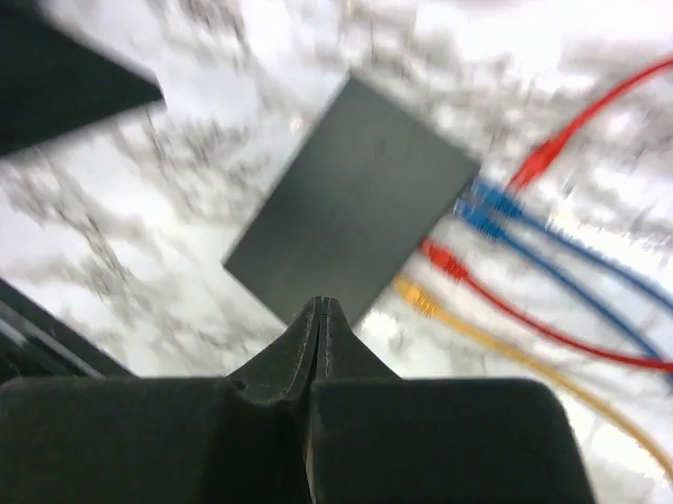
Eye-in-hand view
the spot at pixel x=195, y=272 observed depth: 329 millimeters.
the spot at pixel x=195, y=272 → the spot at pixel x=189, y=327 length: 45 millimeters.
the spot at pixel x=224, y=210 depth (from camera): 318 millimeters.
spatial distance the spot at pixel x=567, y=106 to the spot at pixel x=269, y=17: 212 millimeters.
camera range to the spot at pixel x=308, y=128: 293 millimeters.
